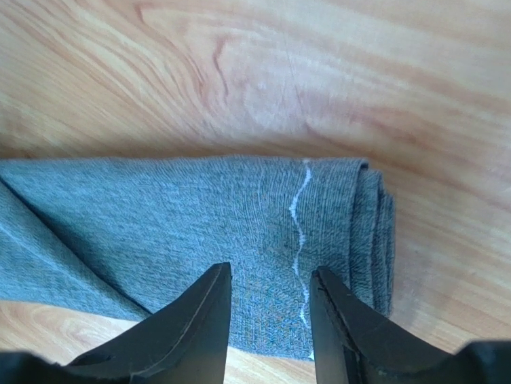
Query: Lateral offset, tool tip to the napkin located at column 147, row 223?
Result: left 0.05m
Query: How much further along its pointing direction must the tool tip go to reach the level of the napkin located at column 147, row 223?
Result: 0.04m
